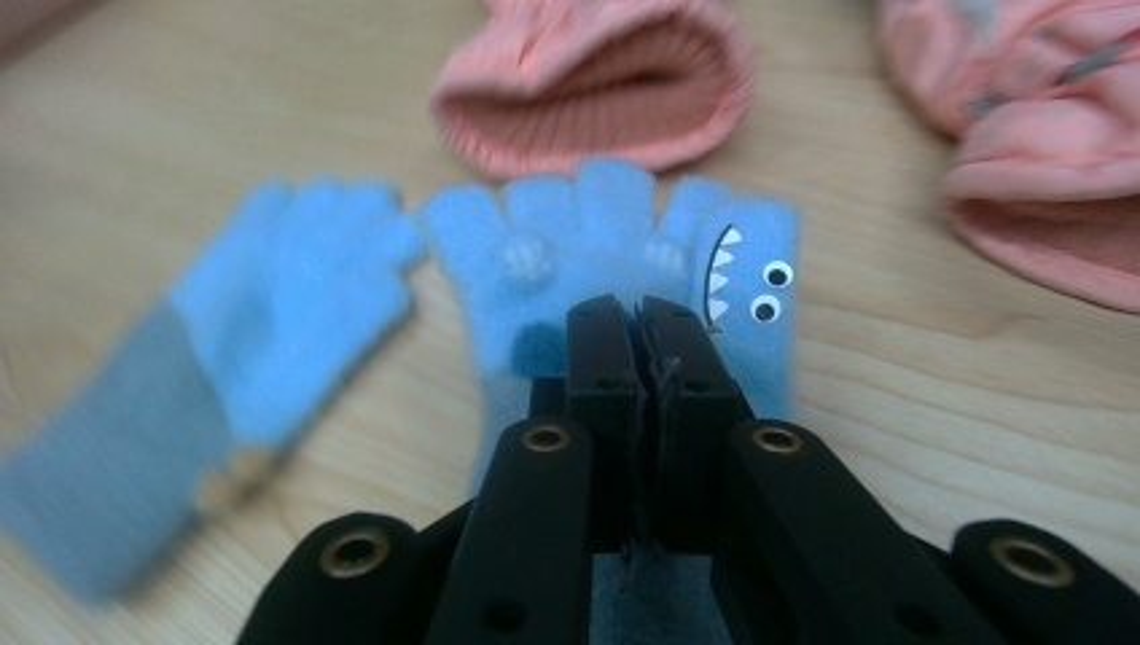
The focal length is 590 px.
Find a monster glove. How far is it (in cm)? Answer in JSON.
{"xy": [200, 399], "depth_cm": 15.3}
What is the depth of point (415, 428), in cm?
15.5
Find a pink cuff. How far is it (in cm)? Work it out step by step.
Pixel: (584, 79)
Edge pixels: (434, 88), (751, 88)
Span in the image = 751 - 434 = 317 px
Physical span ≈ 9.5 cm
Distance = focal length × physical span / span in the image = 590 × 9.5 / 317 = 17.7 cm
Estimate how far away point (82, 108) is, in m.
0.26
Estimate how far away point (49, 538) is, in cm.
13.4
